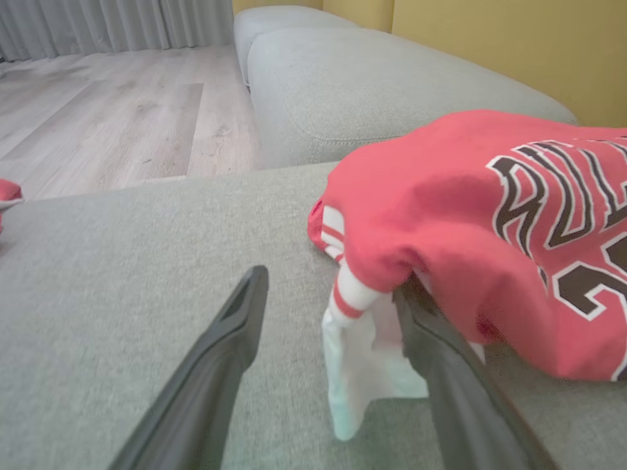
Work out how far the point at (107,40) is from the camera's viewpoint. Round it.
Roughly 2.94 m from the viewpoint.

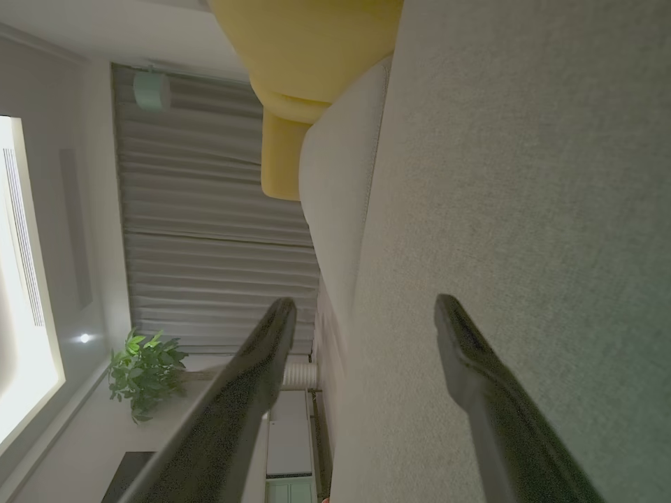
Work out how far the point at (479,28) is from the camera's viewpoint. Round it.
Roughly 0.19 m from the viewpoint.

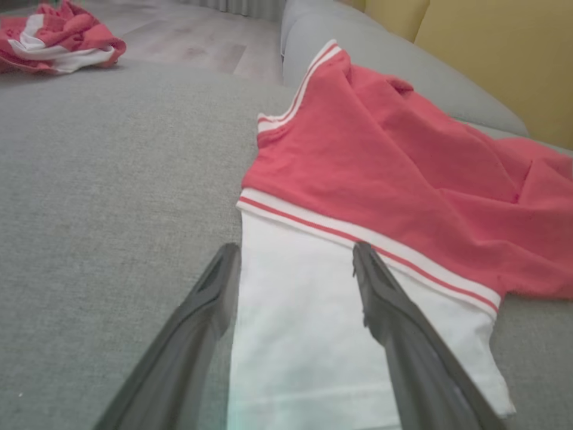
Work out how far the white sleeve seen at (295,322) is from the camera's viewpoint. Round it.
Roughly 0.14 m from the viewpoint.

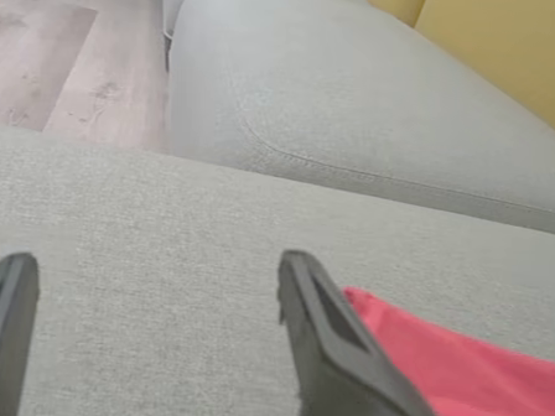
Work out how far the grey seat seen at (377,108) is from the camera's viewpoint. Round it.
Roughly 0.78 m from the viewpoint.

